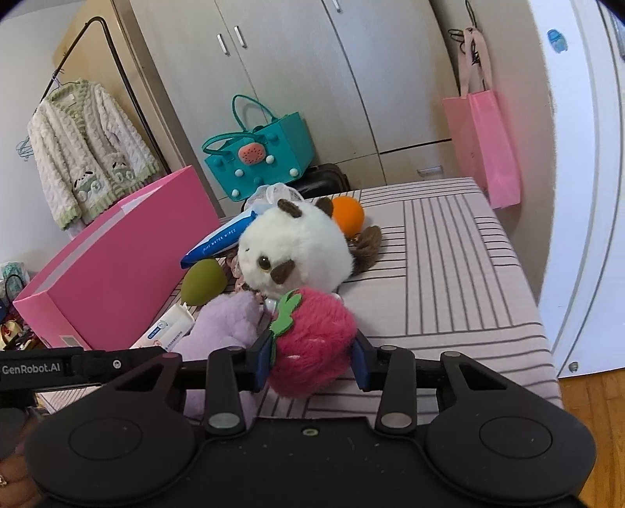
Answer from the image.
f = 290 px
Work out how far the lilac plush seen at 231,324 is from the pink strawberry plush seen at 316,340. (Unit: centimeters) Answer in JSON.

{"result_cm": 8.2}

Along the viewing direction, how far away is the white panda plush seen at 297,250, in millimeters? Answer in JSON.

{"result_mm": 186}

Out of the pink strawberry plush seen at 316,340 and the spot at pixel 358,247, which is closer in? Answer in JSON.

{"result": "pink strawberry plush seen at 316,340"}

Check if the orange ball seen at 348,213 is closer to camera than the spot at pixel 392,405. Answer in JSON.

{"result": false}

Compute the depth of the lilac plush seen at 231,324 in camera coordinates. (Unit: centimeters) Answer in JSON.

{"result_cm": 18.7}

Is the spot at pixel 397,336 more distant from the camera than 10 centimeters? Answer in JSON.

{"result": true}

